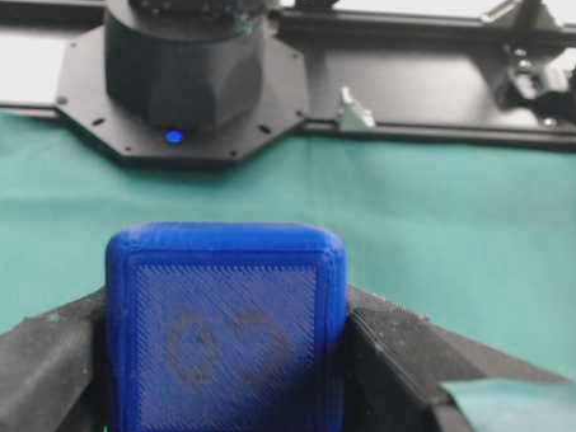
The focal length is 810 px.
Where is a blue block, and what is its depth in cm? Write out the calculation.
Position in the image: (226, 317)
Endpoints: (108, 339), (338, 339)
Size in pixels = 338 - 108 = 230 px
Real size ≈ 4.1 cm
Distance from the camera = focal length · real size / size in pixels = 810 · 4.1 / 230 = 14.4 cm
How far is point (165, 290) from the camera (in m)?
0.141
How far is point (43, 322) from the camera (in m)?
0.136
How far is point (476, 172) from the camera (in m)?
0.627
